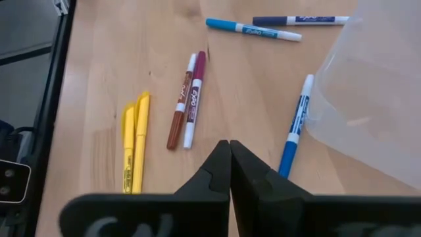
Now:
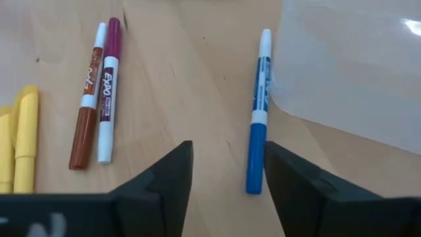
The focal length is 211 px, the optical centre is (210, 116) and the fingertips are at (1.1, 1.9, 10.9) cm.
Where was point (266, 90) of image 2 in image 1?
[301, 120]
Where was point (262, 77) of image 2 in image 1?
[300, 110]
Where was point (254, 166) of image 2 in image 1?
[282, 171]
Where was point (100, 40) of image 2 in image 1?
[191, 66]
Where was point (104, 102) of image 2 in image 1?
[191, 109]
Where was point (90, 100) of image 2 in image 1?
[182, 106]
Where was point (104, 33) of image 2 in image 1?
[194, 62]
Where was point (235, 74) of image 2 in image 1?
[281, 103]
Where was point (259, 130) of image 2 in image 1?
[291, 146]
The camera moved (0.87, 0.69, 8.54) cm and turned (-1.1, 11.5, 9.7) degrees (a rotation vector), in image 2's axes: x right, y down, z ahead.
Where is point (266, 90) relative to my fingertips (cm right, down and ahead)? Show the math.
Match in image 1: (301, 120)
Lens distortion: small
With the camera's turn undone = (301, 120) rotated by (1.1, -11.5, -9.7) degrees = (253, 105)
Parallax in y = 105 - 90 = 15 px
Pixels from centre = 105 - 116 = -11 px
Depth = (focal length · move down - pixels from centre · move ahead) / parallax = (211 · 0.69 - (-11) · 8.54) / 15 = (145.59 - (-93.94)) / 15 = 239.53 / 15 = 16.0 cm
Right of the camera = (x - centre x) · depth / focal length = (266 - 210) · 16.0 / 211 = 4.2 cm
Down from the camera = (y - centre y) · depth / focal length = (90 - 116) · 16.0 / 211 = -2.0 cm
Offset = (right, down, depth) - fingertips = (4.2, -2.0, 16.0) - (1.1, 1.9, 10.9) = (3.1, -3.9, 5.1) cm
Between the fingers? no
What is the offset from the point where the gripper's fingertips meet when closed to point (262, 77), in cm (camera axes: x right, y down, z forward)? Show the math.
Match in image 1: (300, 110)
Lens distortion: small
With the camera's turn undone = (300, 110) rotated by (1.1, -11.5, -9.7) degrees = (251, 96)
Parallax in y = 96 - 77 = 19 px
Pixels from centre = 96 - 116 = -20 px
Depth = (focal length · move down - pixels from centre · move ahead) / parallax = (211 · 0.69 - (-20) · 8.54) / 19 = (145.59 - (-170.8)) / 19 = 316.39 / 19 = 16.7 cm
Right of the camera = (x - centre x) · depth / focal length = (262 - 210) · 16.7 / 211 = 4.1 cm
Down from the camera = (y - centre y) · depth / focal length = (77 - 116) · 16.7 / 211 = -3.1 cm
Offset = (right, down, depth) - fingertips = (4.1, -3.1, 16.7) - (1.1, 1.9, 10.9) = (3.0, -5.0, 5.8) cm
Between the fingers? no
